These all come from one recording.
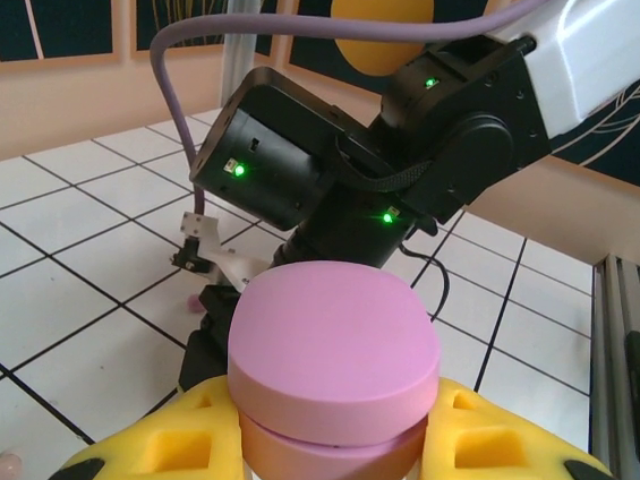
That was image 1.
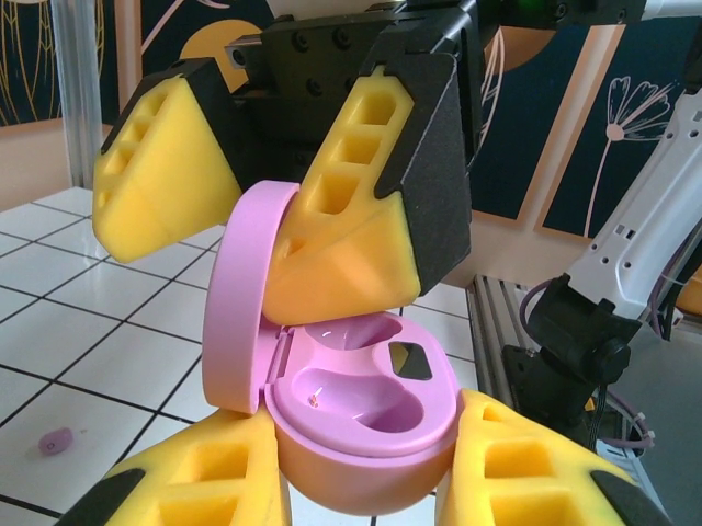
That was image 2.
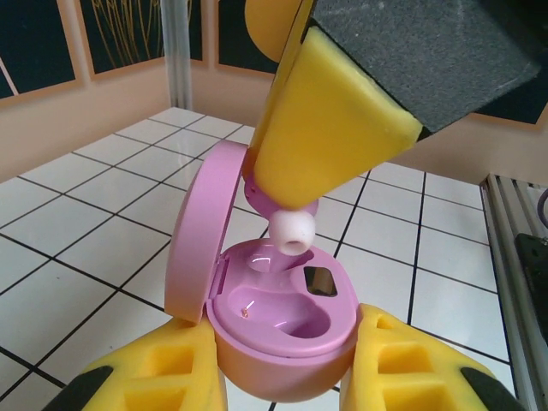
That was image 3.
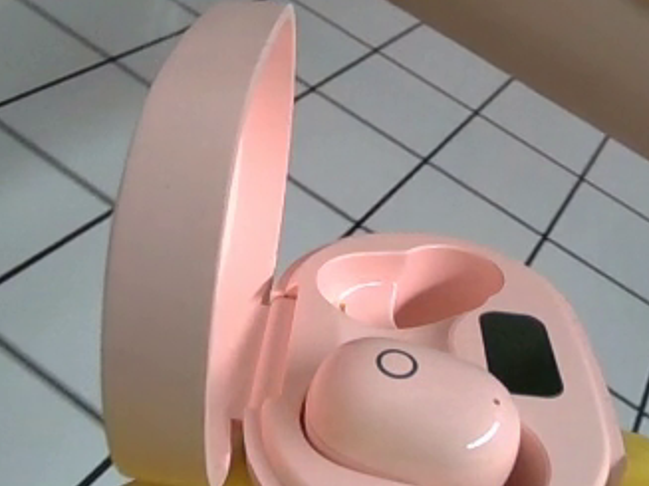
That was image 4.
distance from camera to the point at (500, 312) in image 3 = 38.7 cm
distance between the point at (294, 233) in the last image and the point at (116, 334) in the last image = 39.5 cm
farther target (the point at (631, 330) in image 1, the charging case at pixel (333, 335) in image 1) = The point at (631, 330) in image 1
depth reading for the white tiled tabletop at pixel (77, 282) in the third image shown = 37.0 cm
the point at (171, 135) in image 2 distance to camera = 14.5 cm
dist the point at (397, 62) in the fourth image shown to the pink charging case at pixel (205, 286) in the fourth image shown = 61.0 cm
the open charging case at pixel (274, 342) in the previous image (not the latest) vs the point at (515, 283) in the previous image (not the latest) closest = The open charging case at pixel (274, 342) in the previous image (not the latest)
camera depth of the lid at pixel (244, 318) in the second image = 6.9 cm
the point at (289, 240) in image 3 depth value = 8.5 cm
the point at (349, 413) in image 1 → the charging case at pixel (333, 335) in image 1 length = 1.5 cm
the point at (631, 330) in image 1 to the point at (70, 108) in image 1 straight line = 78.0 cm
